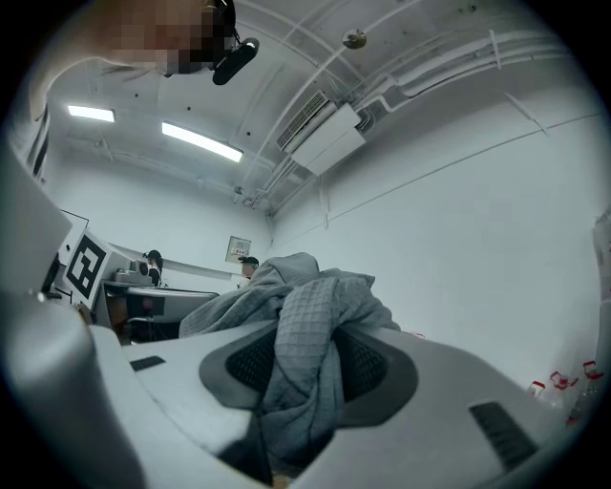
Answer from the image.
<question>I want the one farther from the camera, pixel (405, 170) or pixel (291, 190).</question>
<answer>pixel (291, 190)</answer>
<question>From where this photo was taken, how far away is pixel (375, 360)?</question>
<answer>0.06 m</answer>
<question>Which one is less deep in the scene, pixel (417, 298) or pixel (263, 159)?</question>
<answer>pixel (417, 298)</answer>
<question>Tell me the distance between pixel (263, 159) and pixel (291, 190).</question>
<answer>0.91 m</answer>
